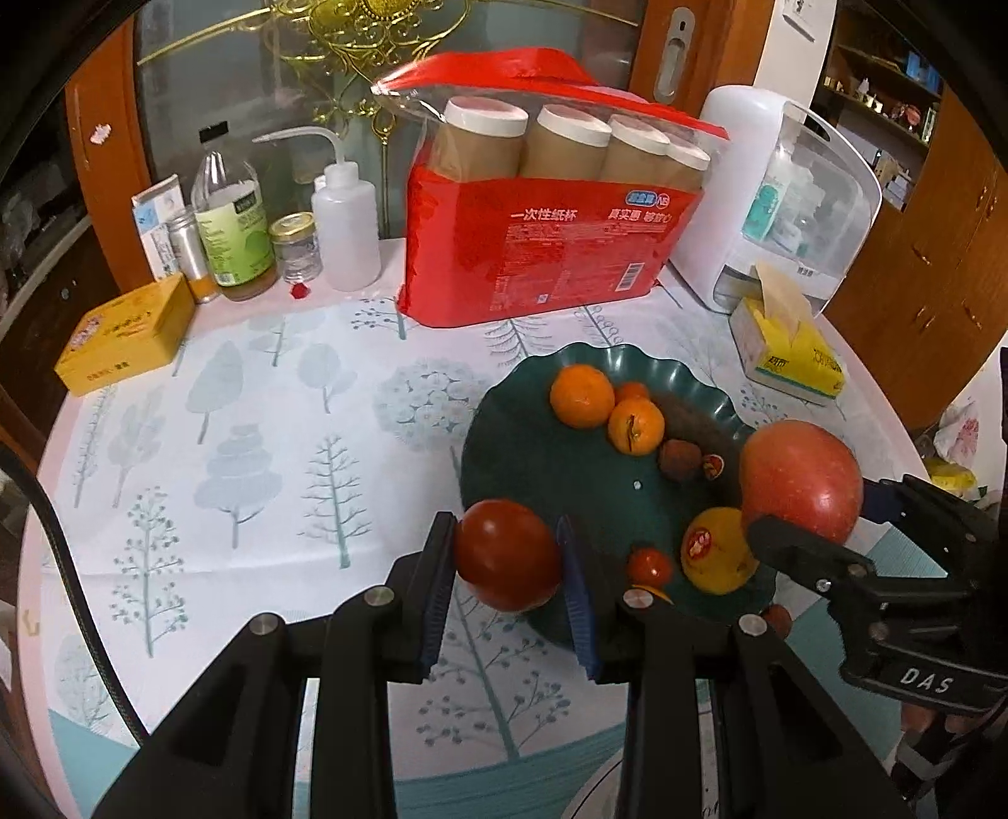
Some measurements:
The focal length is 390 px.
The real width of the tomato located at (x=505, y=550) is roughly 0.03m.
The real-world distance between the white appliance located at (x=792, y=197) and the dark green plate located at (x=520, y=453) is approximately 0.49m.
